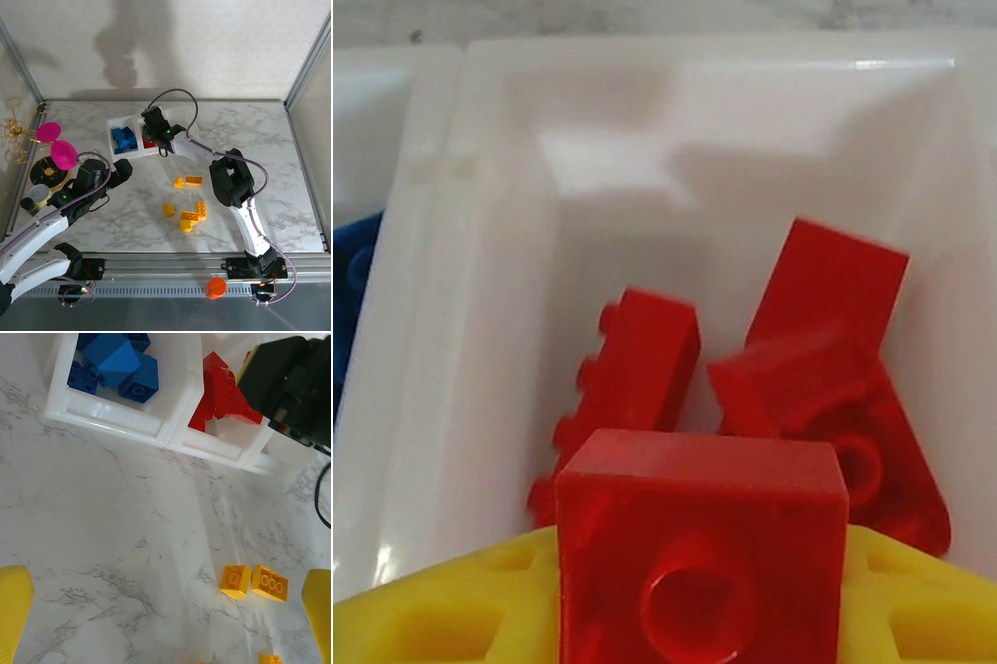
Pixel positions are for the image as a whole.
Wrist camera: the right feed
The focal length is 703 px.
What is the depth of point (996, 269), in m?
0.13
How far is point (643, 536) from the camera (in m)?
0.07
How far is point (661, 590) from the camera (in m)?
0.07
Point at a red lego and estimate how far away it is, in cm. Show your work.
Pixel: (702, 568)
Edge pixels: (561, 573), (841, 573)
Span in pixels = 841 - 561 = 280 px
Physical span ≈ 2.9 cm
Depth = focal length · physical span / span in pixels = 703 · 2.9 / 280 = 7.3 cm
